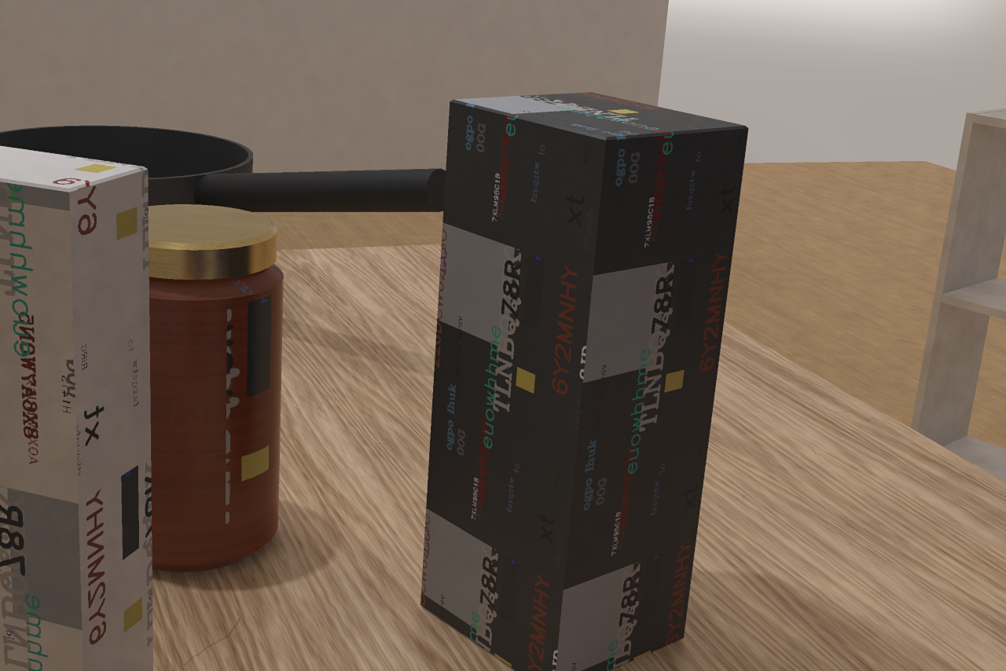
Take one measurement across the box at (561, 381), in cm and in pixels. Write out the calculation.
True size: about 9.9 cm
Endpoints: (434, 374), (714, 390)
Size in the image = sqrt((714 - 434)^2 + (390 - 374)^2) = 280 px
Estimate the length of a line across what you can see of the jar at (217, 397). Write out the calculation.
True size: about 14.1 cm
Endpoints: (215, 206), (219, 567)
Size in the image = sqrt((219 - 215)^2 + (567 - 206)^2) = 361 px
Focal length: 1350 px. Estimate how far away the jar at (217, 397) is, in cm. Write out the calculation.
Distance = focal length * true size / size in the image = 1350 * 14.1 / 361 = 52.7 cm
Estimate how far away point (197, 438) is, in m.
0.502
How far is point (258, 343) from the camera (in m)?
0.507
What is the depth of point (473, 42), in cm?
497.9
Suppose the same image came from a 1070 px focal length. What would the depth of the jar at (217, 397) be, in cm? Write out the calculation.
Distance = focal length * true size / size in the image = 1070 * 14.1 / 361 = 41.8 cm
